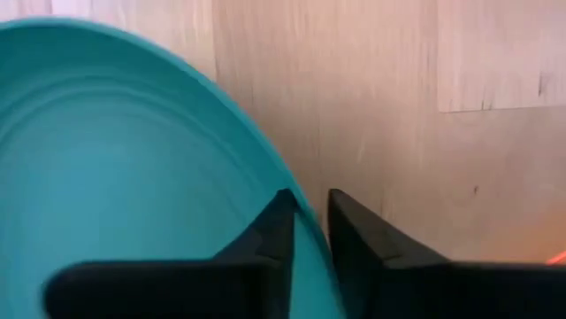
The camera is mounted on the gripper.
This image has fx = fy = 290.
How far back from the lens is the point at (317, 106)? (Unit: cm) 12.8
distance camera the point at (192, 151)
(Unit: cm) 12.3
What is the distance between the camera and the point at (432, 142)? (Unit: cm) 11.7
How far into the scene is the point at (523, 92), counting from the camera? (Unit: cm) 10.7
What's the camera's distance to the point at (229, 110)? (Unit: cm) 12.0
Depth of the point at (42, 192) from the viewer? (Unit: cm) 13.8
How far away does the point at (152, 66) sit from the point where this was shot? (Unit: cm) 11.9
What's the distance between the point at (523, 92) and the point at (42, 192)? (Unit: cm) 21.3
